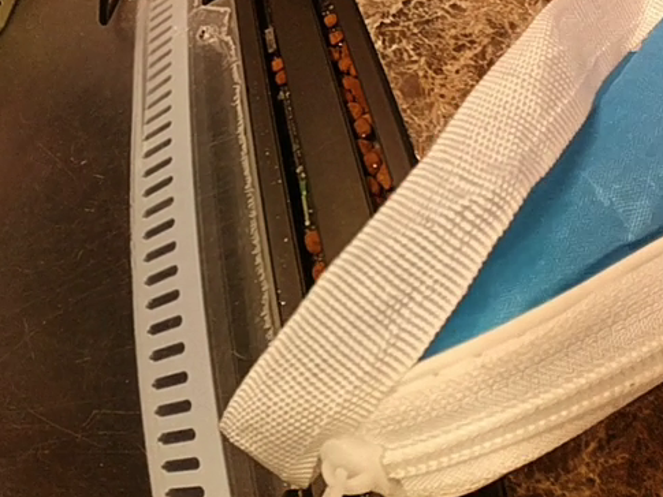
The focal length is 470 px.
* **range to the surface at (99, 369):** 0.18 meters
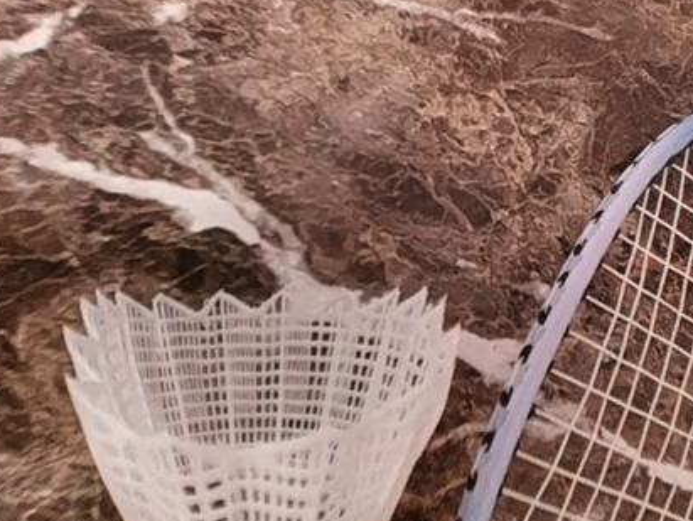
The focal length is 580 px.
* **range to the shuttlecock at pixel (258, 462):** 0.06 meters
